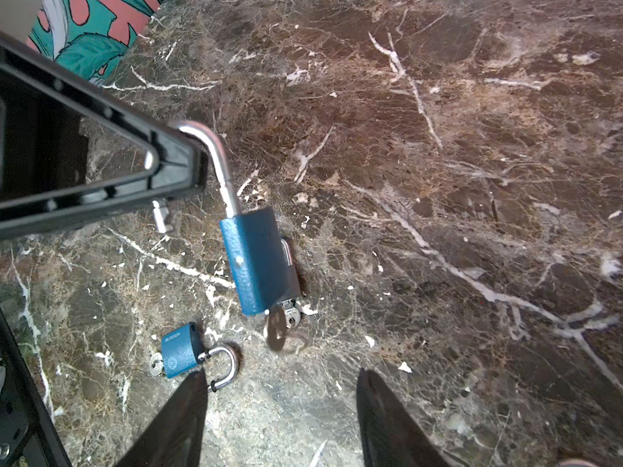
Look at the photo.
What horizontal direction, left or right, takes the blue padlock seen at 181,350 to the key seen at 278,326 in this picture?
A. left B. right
B. right
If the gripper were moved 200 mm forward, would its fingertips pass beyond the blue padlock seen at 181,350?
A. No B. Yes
B. Yes
